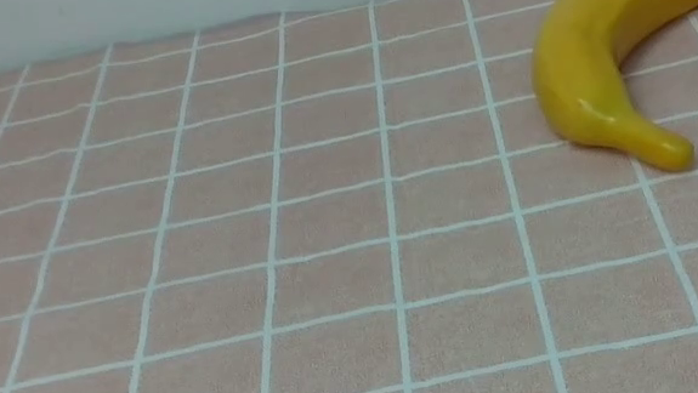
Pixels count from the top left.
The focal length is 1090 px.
Operator: Could you figure out which of pixel x=395, y=261 and pixel x=506, y=83 is farther away? Answer in JSON.
Robot: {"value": "pixel x=506, y=83"}
Operator: So how far away from us is pixel x=467, y=144 in this picture in centimetres? Answer in JSON.
Robot: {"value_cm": 43.2}
Operator: Find out if pixel x=73, y=357 is farther than 20 centimeters from the camera
Answer in JSON.
Robot: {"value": true}
Operator: Would pixel x=259, y=212 be more than 80 centimeters from the camera in this shot? Answer in JSON.
Robot: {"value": false}
Operator: Give the depth of pixel x=410, y=291 relative to the camera. (Unit: centimetres) Answer in JSON.
Robot: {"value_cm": 36.8}
